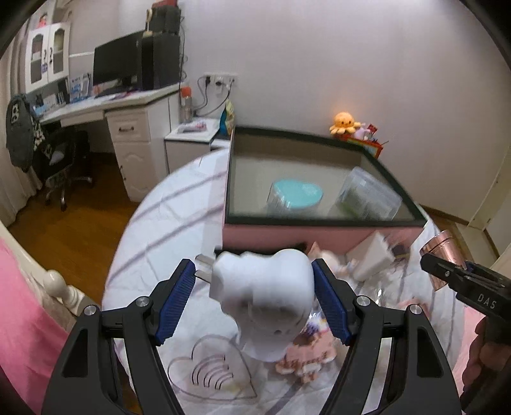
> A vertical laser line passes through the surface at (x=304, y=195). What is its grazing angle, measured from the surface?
86 degrees
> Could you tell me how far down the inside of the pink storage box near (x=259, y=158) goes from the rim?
5 centimetres
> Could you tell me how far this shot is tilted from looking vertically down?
49 degrees
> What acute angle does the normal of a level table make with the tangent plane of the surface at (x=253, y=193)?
89 degrees
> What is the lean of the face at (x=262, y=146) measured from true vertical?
13 degrees
